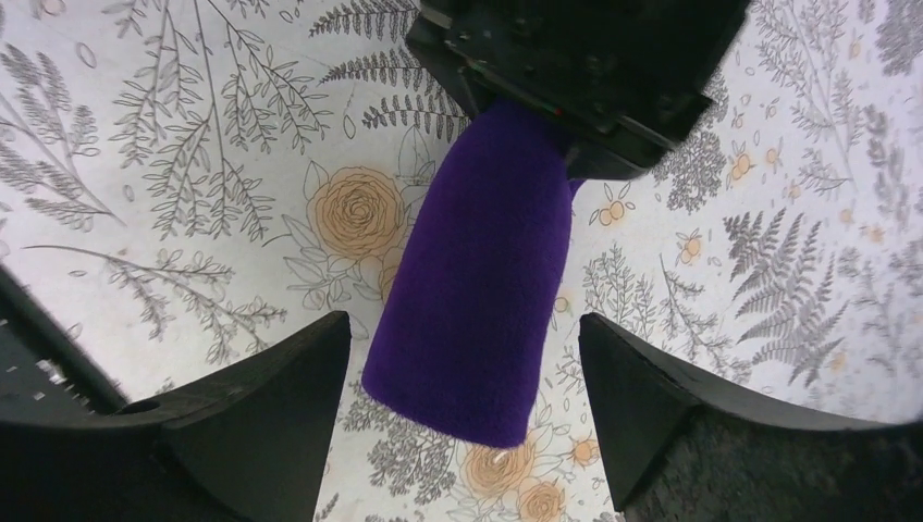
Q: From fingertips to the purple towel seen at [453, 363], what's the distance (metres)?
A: 0.016 m
